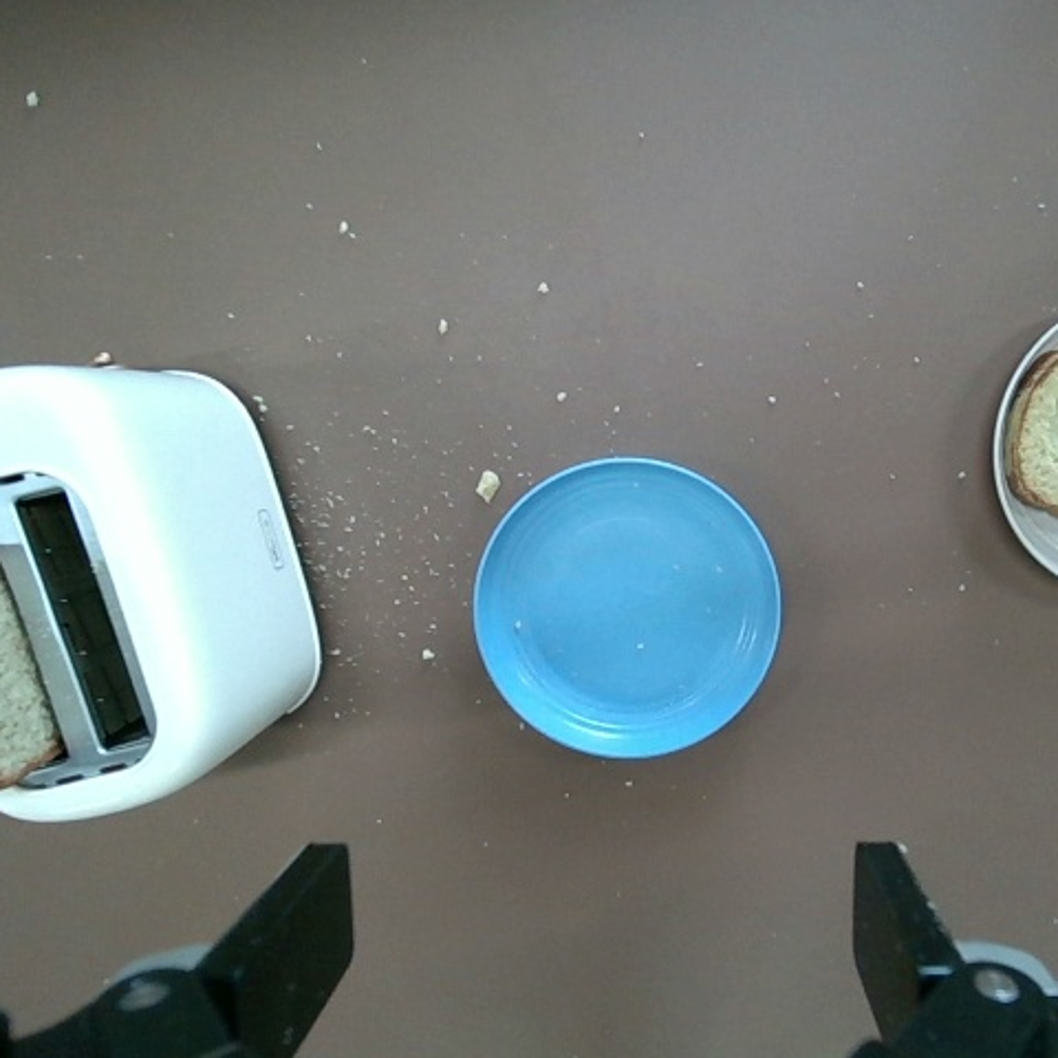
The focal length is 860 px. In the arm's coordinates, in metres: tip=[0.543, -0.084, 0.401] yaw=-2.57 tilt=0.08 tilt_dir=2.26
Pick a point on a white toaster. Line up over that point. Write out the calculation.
White toaster: at (120, 490)
Where the gripper would land: (638, 534)
Offset right in the image ≈ -0.240 m
Offset up in the image ≈ 0.050 m
Image right, in the arm's axes = (cos(yaw), sin(yaw)) = (cos(-2.57), sin(-2.57)) = (-0.841, -0.541)
Image up, in the arm's axes = (-sin(yaw), cos(yaw)) = (0.541, -0.841)
Move = offset right × image right + offset up × image up = -0.240 × (-0.841, -0.541) + 0.050 × (0.541, -0.841) = (0.229, 0.088) m
Goal = tip + move = (0.543, -0.084) + (0.229, 0.088) = (0.772, 0.004) m
Distance to move = √(0.229² + 0.088²) = 0.245 m
Lined up to begin with (within 0.02 m)? 0.245 ≥ 0.02, so no
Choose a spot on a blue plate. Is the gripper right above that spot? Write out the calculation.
Blue plate: at (624, 578)
Where the gripper would land: (638, 534)
Offset right in the image ≈ -0.010 m
Offset up in the image ≈ -0.030 m
Image right, in the arm's axes = (cos(yaw), sin(yaw)) = (cos(-2.57), sin(-2.57)) = (-0.841, -0.541)
Image up, in the arm's axes = (-sin(yaw), cos(yaw)) = (0.541, -0.841)
Move = offset right × image right + offset up × image up = -0.010 × (-0.841, -0.541) + (-0.030) × (0.541, -0.841) = (-0.008, 0.031) m
Goal = tip + move = (0.543, -0.084) + (-0.008, 0.031) = (0.535, -0.053) m
Distance to move = √((-0.008)² + 0.031²) = 0.032 m
Lined up (within 0.02 m)? 0.032 ≥ 0.02, so no
